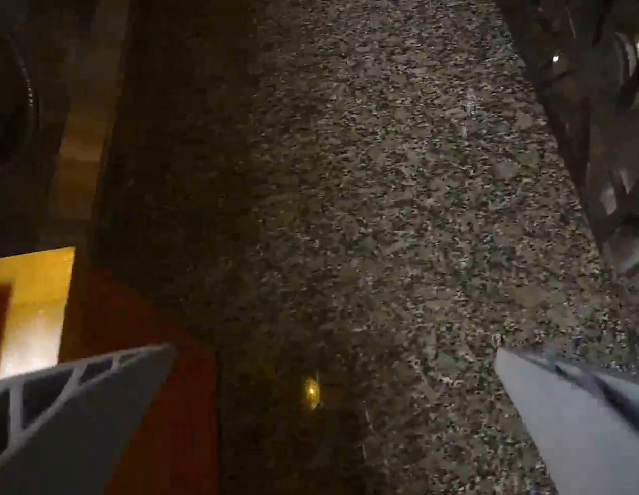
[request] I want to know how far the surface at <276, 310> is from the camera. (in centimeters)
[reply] 58.8 centimeters
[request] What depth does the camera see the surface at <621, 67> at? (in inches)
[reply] 15.2 inches
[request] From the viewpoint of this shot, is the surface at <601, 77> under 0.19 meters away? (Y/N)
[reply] N
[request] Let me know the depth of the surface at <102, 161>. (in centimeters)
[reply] 67.3 centimeters
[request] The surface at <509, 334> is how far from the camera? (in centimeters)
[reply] 53.2 centimeters
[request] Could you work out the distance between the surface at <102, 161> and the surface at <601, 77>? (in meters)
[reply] 0.614 meters
